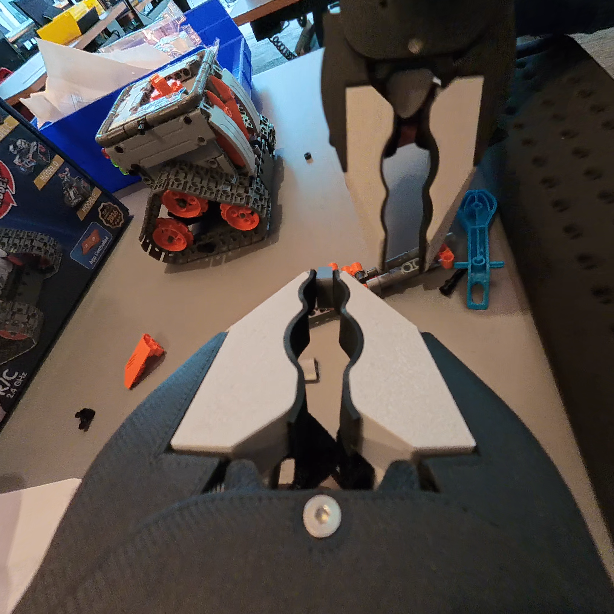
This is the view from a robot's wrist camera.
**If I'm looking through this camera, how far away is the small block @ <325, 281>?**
About 13.2 cm.

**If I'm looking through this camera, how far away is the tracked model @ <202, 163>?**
About 26.6 cm.

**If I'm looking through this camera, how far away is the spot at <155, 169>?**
About 27.1 cm.

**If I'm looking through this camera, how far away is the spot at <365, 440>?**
About 6.9 cm.

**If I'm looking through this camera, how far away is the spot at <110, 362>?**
About 28.2 cm.

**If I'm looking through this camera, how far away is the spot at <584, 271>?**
About 15.1 cm.

